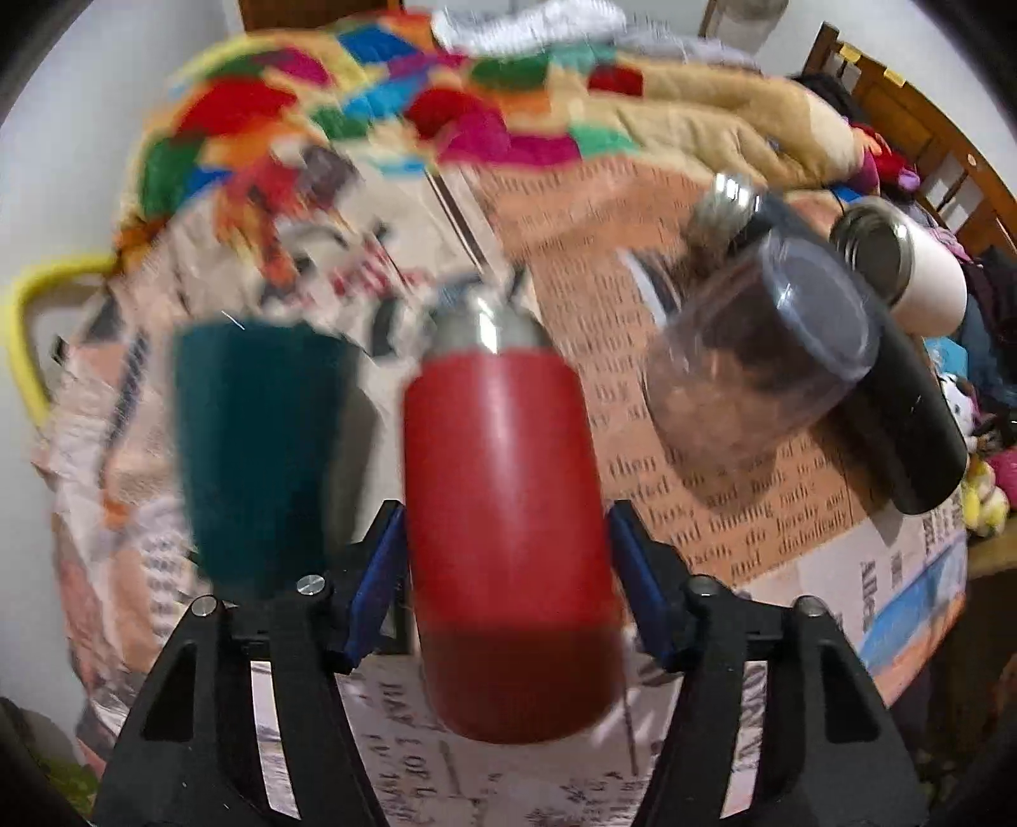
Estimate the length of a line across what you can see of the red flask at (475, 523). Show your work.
Real size ≈ 5.4 cm
Edges: (408, 534), (601, 504)
Apparent size = √((601 − 408)² + (534 − 504)²) = 195 px
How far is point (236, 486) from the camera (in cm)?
8.8
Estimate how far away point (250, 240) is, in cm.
26.4
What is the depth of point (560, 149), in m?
0.360
